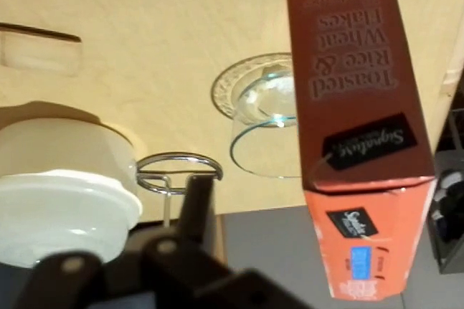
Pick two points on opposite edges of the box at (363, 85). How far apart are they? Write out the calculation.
Physical size ≈ 4.7 cm
Endpoints: (296, 92), (414, 81)
Size in the image = √((414 − 296)² + (92 − 81)²) = 119 px
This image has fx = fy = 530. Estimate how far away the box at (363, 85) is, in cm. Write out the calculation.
Distance from the camera = focal length × physical size ÷ size in the image = 530 × 4.7 ÷ 119 = 20.9 cm
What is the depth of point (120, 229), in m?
0.66
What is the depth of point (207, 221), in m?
0.13
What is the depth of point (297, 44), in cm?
22.7
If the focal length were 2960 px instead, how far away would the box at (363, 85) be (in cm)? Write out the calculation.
Distance from the camera = focal length × physical size ÷ size in the image = 2960 × 4.7 ÷ 119 = 116.9 cm
